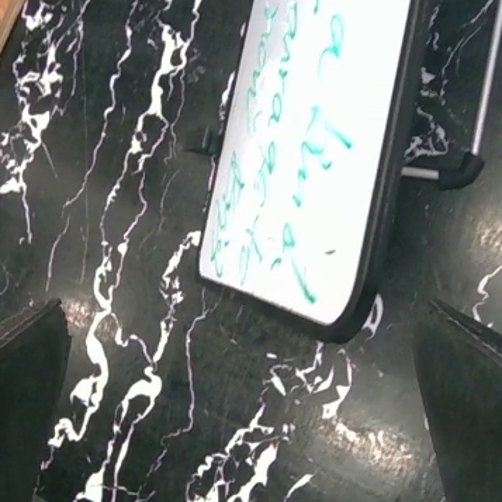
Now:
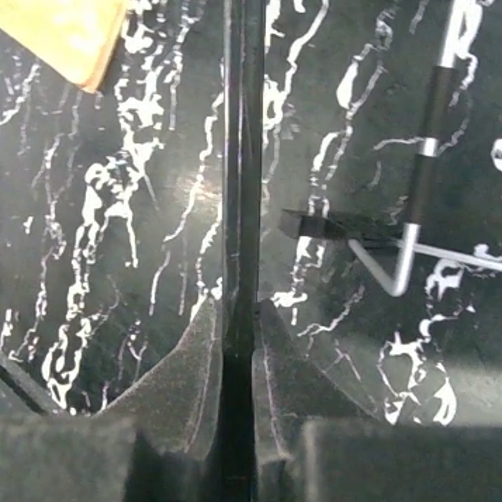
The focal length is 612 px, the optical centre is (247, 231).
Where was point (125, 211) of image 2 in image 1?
[20, 185]
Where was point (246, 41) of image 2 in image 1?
moved
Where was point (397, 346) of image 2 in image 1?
hidden
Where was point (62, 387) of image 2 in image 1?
out of view
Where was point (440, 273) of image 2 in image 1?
hidden
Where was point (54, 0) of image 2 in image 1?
out of view
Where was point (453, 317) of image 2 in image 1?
hidden
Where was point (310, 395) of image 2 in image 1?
on the gripper
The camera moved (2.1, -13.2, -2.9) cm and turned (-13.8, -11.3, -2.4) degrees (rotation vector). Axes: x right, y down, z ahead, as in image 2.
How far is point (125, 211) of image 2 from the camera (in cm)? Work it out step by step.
In image 1: (20, 185)
Lens distortion: small
With the camera's turn undone = (20, 185) rotated by (13.8, 11.3, 2.4) degrees = (148, 30)
Parallax in y = 30 - 211 = -181 px
Pixels from centre = 30 - 231 = -201 px
Depth = (focal length * move down - pixels from centre * move ahead) / parallax = (612 * (-13.2) - (-201) * (-2.9)) / (-181) = (-8078.4 - 582.9) / (-181) = -8661.3 / (-181) = 47.9 cm
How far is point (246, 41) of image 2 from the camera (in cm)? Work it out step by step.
In image 1: it moved, so can't triangulate
Depth ~ 9.1 cm
